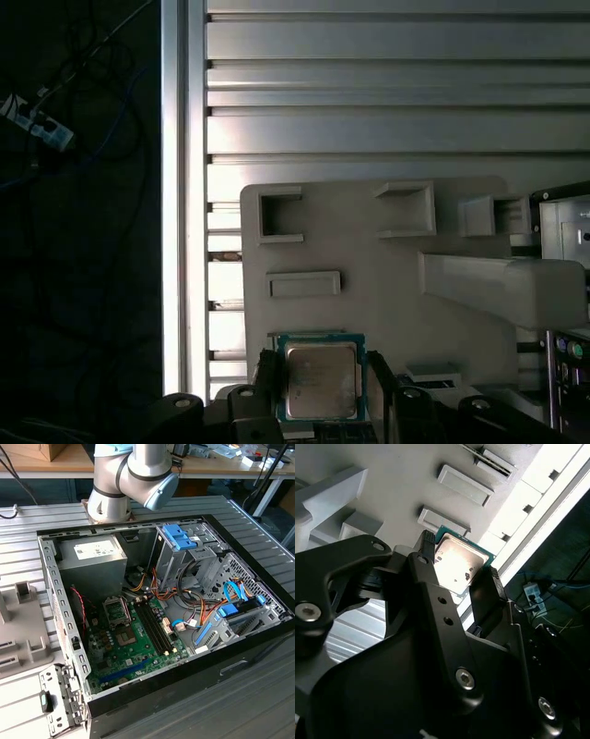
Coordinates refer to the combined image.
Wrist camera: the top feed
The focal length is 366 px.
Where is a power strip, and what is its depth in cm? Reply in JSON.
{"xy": [37, 130], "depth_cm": 108.4}
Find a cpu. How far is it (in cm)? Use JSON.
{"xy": [320, 378], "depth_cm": 15.1}
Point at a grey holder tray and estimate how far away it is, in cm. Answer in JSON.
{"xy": [386, 268], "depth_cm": 29.2}
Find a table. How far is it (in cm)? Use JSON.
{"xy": [370, 84], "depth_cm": 30.6}
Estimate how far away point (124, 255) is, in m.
1.12
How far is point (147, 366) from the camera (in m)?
1.11
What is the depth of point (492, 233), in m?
0.26
